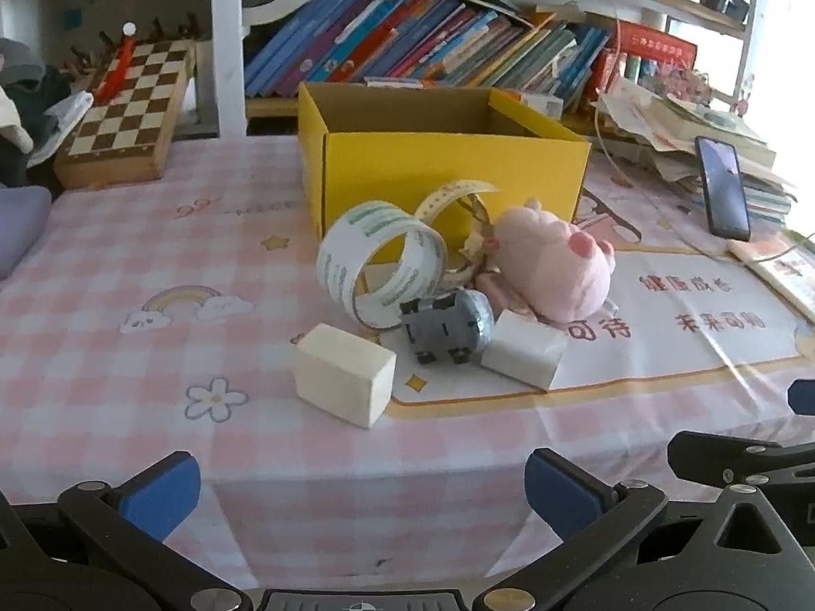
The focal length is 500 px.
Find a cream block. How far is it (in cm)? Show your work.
Position in the image: (346, 373)
Edges: (292, 350), (390, 397)
Span in pixels = √((390 − 292)² + (397 − 350)²) = 109 px
Real span ≈ 6.3 cm
Distance = focal length × real span / span in pixels = 500 × 6.3 / 109 = 28.9 cm
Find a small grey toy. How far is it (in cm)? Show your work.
Position in the image: (447, 326)
Edges: (408, 339), (494, 318)
Span in pixels = √((494 − 408)² + (339 − 318)²) = 89 px
Real span ≈ 5.9 cm
Distance = focal length × real span / span in pixels = 500 × 5.9 / 89 = 33.1 cm
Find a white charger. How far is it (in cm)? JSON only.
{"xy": [524, 350], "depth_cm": 31.4}
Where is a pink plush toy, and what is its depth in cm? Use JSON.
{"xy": [556, 266], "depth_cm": 34.0}
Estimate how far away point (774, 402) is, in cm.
31.4
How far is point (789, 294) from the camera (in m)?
0.441
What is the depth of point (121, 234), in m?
0.463
